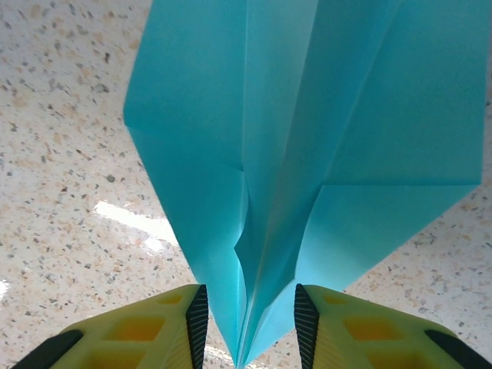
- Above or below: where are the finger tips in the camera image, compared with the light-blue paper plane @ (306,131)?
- Below
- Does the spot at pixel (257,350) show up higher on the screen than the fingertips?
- No
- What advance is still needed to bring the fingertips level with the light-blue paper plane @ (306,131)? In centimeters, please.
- 2.9 centimeters
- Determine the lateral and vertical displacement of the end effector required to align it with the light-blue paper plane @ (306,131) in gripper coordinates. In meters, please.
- Right 0.018 meters; up 0.045 meters
